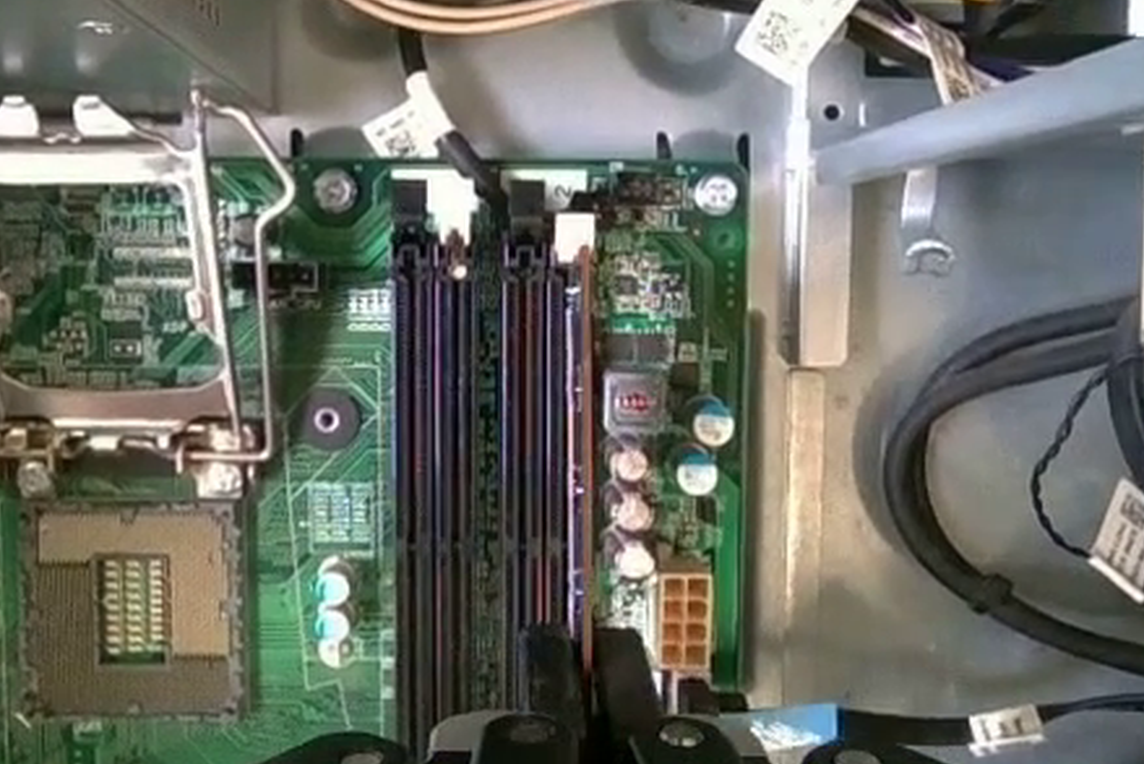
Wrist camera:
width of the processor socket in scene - 4.1 centimetres
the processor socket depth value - 19.8 centimetres
